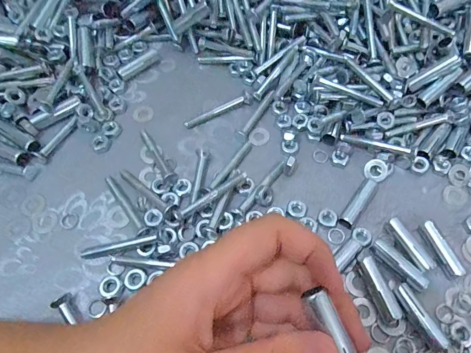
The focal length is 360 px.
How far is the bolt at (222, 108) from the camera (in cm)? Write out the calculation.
Edges: (186, 128), (253, 96)
Real span ≈ 6.0 cm
Apparent span = √((253 − 186)² + (128 − 96)²) = 74 px
Distance = focal length × real span ÷ apparent span = 360 × 6.0 ÷ 74 = 29.2 cm
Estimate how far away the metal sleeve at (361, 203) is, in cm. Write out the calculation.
Edges: (374, 180), (343, 225)
Real span ≈ 3.7 cm
Apparent span = √((374 − 343)² + (225 − 180)²) = 55 px
Distance = focal length × real span ÷ apparent span = 360 × 3.7 ÷ 55 = 24.2 cm
